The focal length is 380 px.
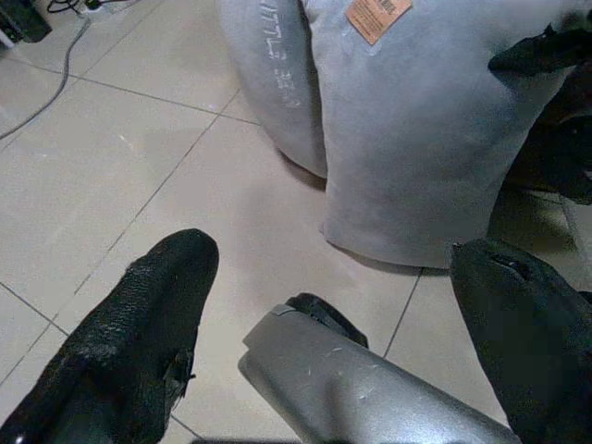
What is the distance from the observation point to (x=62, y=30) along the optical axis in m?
1.230

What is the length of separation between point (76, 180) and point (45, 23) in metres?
0.772

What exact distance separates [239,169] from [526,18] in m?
0.579

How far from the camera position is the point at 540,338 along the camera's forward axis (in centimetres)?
6.8

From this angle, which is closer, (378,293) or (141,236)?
(378,293)

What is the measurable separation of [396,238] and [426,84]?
0.227 m

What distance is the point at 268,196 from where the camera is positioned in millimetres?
726

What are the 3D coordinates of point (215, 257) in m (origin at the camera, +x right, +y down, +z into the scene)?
(-0.023, 0.010, 0.103)

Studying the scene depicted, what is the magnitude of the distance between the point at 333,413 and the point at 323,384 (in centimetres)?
1.9

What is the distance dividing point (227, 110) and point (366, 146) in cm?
55.6

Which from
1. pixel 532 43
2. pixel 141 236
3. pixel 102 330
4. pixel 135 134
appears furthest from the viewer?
pixel 135 134

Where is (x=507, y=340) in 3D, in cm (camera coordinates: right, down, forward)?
(4.3, 2.5, 7.8)

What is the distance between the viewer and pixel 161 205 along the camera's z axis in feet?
2.542

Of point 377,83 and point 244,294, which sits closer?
point 377,83

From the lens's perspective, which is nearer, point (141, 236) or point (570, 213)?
point (570, 213)

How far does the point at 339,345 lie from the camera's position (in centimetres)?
22.1

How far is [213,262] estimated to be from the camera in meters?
0.101

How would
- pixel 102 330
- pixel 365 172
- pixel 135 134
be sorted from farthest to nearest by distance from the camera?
pixel 135 134, pixel 365 172, pixel 102 330

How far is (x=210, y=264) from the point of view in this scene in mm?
96

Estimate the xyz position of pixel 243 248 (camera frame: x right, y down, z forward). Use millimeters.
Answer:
(-104, 48, 683)

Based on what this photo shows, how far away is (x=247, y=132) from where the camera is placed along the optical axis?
819mm

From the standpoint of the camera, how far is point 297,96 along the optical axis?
0.491 metres

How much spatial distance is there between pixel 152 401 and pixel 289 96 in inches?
18.72
